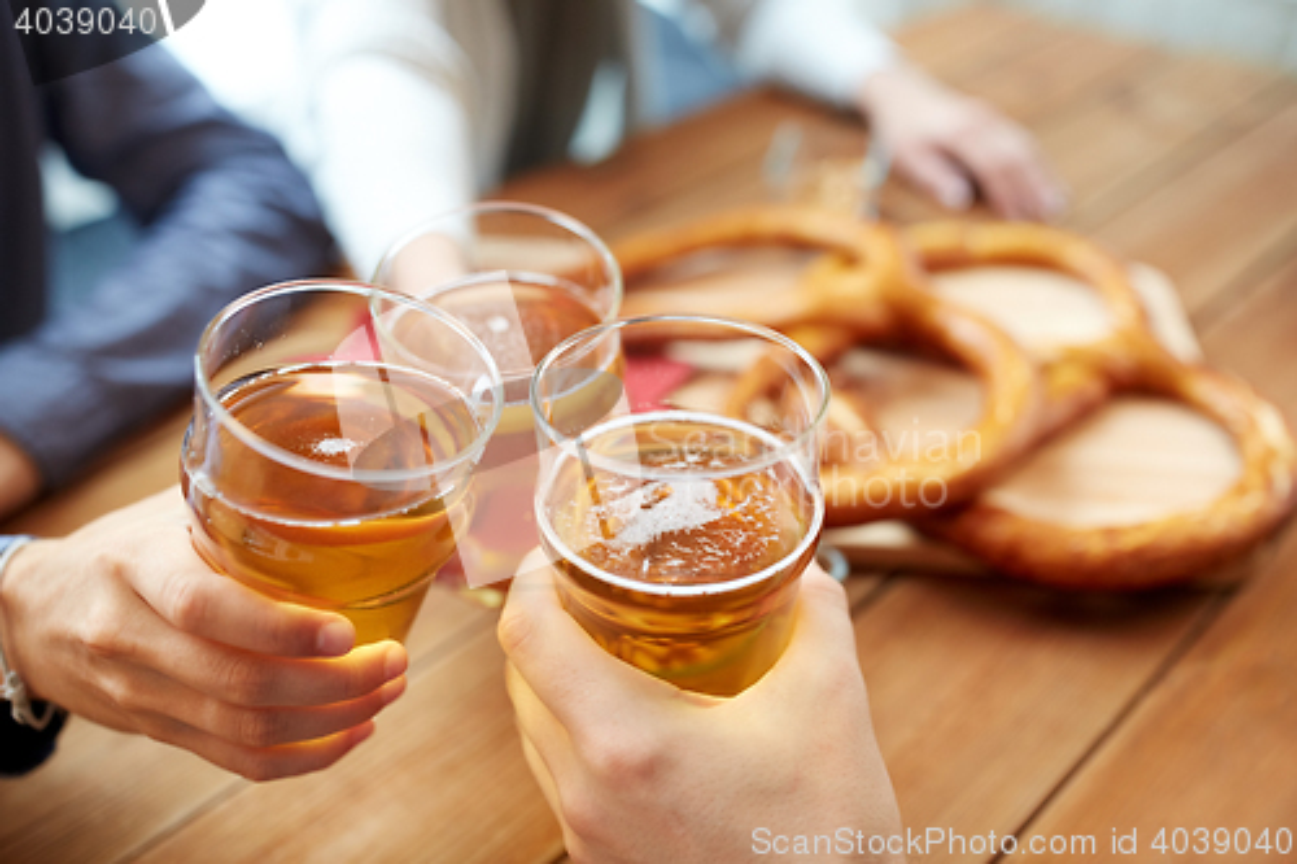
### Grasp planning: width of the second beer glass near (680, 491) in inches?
3.9 inches

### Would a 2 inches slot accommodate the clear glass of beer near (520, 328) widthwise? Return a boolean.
false

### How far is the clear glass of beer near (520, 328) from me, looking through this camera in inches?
17.9 inches

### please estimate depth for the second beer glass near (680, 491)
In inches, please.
14.5 inches

